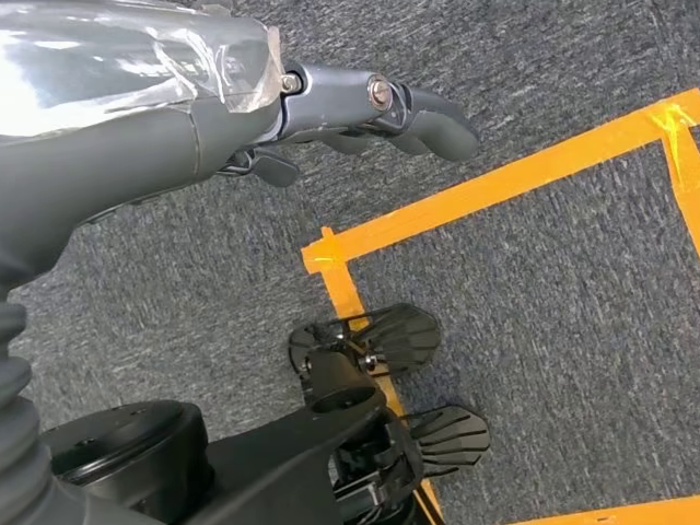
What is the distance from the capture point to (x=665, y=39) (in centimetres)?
38.0

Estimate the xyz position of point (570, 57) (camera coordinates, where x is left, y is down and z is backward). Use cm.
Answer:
(-19.1, -17.7, -40.2)

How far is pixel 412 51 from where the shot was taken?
0.441 metres

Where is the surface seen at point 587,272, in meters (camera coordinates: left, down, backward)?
(-0.218, 0.010, -0.425)

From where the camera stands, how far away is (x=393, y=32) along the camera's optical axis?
1.459ft

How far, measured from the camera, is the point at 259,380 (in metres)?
0.553

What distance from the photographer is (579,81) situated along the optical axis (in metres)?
0.404

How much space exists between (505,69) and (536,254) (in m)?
0.170

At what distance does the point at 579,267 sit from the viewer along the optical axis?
1.399ft

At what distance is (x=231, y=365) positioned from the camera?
0.561 metres

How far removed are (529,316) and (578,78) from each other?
218 millimetres

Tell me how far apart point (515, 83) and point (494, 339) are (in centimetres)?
24.0

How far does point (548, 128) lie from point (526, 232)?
95mm

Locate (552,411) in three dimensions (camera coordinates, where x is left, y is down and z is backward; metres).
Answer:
(-0.199, 0.146, -0.454)

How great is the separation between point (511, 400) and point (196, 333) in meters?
0.364

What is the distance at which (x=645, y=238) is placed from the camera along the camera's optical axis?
0.406 metres

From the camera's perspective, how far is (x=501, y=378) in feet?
1.525
